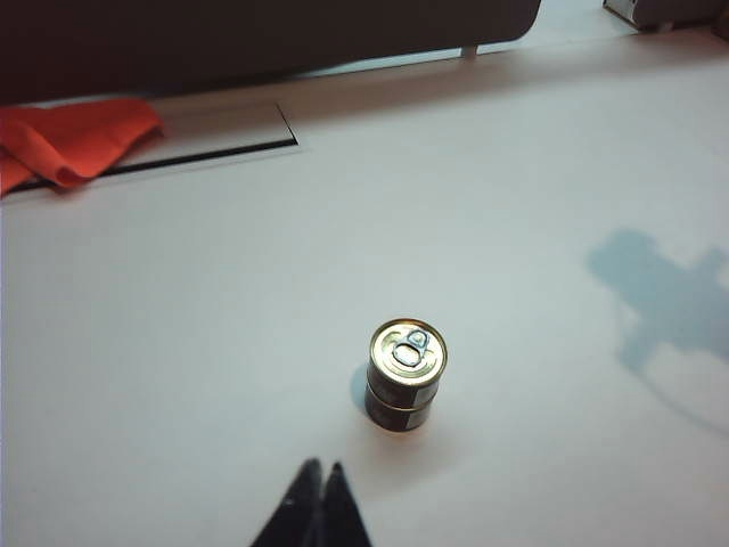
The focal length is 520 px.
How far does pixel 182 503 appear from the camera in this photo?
352mm

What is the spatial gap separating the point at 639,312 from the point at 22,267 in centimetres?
57.5

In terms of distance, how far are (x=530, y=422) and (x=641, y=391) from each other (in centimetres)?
10.6

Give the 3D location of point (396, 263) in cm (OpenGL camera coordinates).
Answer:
(2.2, 1.1, -51.2)

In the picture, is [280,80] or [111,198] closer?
[111,198]

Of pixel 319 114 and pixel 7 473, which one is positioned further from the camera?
pixel 319 114

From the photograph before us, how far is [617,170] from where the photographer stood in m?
0.643

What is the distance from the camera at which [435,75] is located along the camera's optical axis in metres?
0.766

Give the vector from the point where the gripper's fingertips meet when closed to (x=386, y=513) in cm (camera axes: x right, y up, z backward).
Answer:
(1.8, -12.6, -26.2)

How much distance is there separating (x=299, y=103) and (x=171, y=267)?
1.024ft

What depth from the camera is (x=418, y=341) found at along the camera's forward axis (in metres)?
0.367

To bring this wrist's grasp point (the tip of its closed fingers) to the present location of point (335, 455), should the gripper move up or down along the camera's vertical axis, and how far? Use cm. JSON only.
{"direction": "down", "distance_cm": 9.5}

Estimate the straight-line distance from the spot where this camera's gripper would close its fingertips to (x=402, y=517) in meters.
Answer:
0.293

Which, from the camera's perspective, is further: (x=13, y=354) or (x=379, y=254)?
(x=379, y=254)

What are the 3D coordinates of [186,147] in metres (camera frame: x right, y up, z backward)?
(-0.220, 0.149, -0.608)

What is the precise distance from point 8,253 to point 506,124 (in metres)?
0.586

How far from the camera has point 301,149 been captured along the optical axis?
24.54 inches

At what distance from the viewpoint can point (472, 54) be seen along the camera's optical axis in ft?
2.647

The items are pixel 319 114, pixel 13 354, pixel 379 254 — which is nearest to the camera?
pixel 13 354

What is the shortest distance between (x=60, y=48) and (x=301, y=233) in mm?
344

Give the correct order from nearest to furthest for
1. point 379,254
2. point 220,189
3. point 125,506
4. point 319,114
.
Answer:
point 125,506
point 379,254
point 220,189
point 319,114

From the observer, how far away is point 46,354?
0.418 metres

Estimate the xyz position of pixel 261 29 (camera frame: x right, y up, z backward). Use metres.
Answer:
(-0.139, 0.303, -0.639)

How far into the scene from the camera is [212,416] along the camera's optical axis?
0.394m

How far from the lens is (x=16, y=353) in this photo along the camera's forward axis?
1.366ft

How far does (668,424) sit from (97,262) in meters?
0.516

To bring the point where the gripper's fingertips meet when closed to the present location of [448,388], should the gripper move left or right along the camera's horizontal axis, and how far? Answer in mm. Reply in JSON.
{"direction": "right", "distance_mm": 70}
